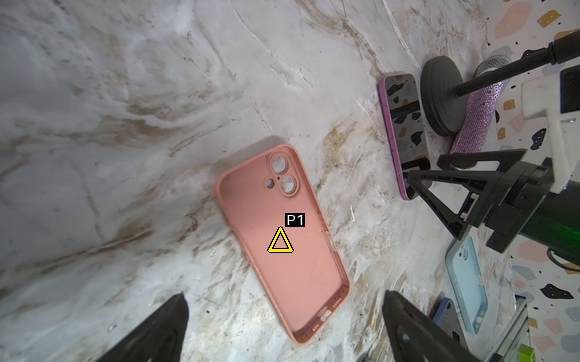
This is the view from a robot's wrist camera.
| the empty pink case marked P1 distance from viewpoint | 17.4 cm |
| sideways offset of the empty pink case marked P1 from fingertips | Left by 0.3 cm |
